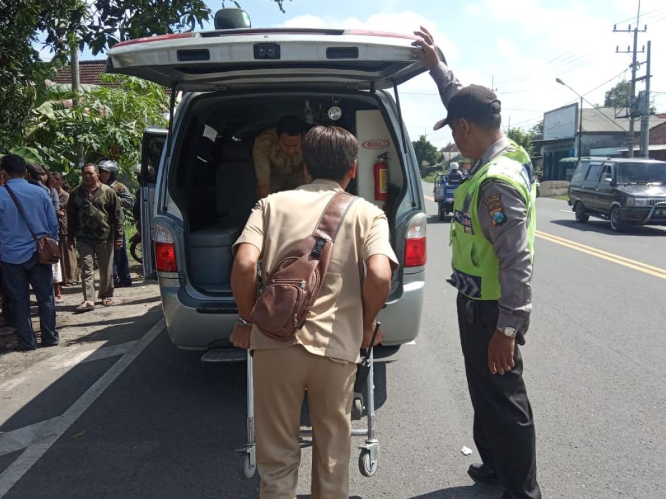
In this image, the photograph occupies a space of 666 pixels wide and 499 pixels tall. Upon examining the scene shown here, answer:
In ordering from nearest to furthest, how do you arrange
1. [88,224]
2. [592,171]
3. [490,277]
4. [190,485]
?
[490,277], [190,485], [88,224], [592,171]

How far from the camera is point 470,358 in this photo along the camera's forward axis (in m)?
2.94

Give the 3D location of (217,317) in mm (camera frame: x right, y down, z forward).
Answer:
(-741, 438, 4017)

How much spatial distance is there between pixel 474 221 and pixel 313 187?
0.77 m

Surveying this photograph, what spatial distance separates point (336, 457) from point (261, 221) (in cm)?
98

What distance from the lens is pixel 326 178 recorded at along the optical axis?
2543 mm

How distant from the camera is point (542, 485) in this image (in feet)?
10.6

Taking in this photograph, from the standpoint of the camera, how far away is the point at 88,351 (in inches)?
231

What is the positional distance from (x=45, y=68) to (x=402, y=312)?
7000 mm

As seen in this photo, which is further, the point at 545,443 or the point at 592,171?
the point at 592,171

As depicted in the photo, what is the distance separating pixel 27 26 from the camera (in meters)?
7.55

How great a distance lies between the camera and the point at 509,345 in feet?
8.74

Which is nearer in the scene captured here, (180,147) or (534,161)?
(180,147)

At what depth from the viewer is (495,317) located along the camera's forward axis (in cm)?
279

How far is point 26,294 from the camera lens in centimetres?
582

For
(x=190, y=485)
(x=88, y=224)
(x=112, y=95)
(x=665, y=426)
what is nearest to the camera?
(x=190, y=485)

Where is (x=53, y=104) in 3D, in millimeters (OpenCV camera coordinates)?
(-5658, -2937, 12707)

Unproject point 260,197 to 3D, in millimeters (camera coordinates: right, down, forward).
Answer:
(-625, -451, 5406)

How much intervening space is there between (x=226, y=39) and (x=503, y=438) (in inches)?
98.8

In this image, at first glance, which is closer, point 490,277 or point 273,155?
point 490,277

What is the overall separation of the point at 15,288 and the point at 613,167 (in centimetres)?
1462

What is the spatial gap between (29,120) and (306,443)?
8611 mm

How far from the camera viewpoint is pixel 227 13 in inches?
184
